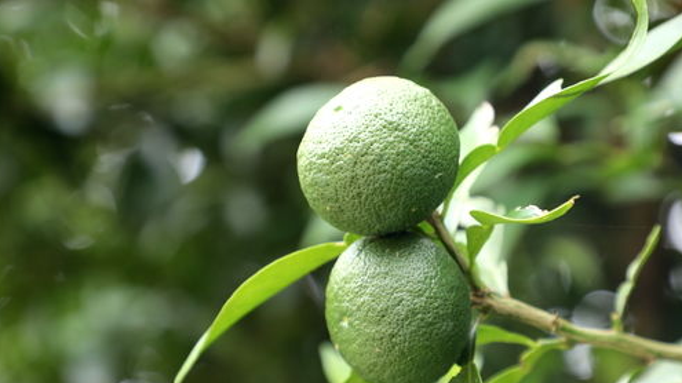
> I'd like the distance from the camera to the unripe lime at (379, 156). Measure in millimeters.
372 mm
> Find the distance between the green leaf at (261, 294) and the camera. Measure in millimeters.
398 mm
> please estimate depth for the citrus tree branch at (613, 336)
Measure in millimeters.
418 mm
